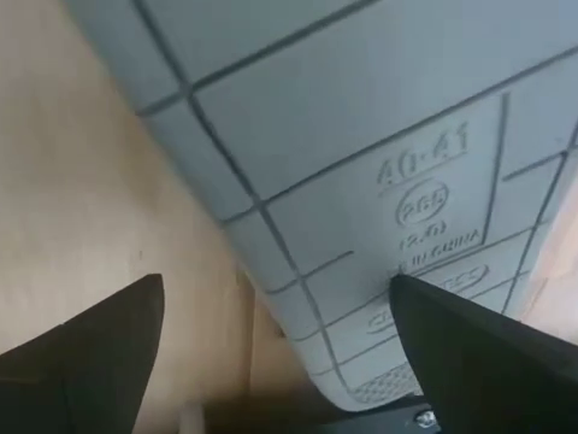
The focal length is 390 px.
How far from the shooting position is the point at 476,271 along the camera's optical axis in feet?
0.416

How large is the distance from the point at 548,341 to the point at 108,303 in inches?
3.33

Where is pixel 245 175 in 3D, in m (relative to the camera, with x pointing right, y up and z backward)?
(-0.009, 0.009, -0.081)

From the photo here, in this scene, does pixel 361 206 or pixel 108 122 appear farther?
pixel 108 122

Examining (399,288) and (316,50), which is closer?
(316,50)

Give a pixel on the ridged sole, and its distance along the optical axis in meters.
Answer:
(371,144), 0.086 meters

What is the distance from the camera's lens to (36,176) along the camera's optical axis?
0.412 ft

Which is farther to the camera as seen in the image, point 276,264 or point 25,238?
point 25,238

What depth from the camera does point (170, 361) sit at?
7.14 inches

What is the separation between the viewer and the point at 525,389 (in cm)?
6.8

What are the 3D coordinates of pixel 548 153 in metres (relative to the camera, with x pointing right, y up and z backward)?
(0.064, 0.016, -0.105)

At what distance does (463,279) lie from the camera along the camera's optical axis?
12.7 centimetres

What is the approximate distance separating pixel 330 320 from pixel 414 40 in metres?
0.078

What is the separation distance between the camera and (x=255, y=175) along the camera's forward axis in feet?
0.269

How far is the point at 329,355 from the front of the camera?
5.12 inches

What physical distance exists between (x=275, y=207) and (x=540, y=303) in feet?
0.763

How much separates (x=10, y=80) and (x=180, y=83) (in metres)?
0.080

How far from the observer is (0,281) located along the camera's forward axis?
138mm
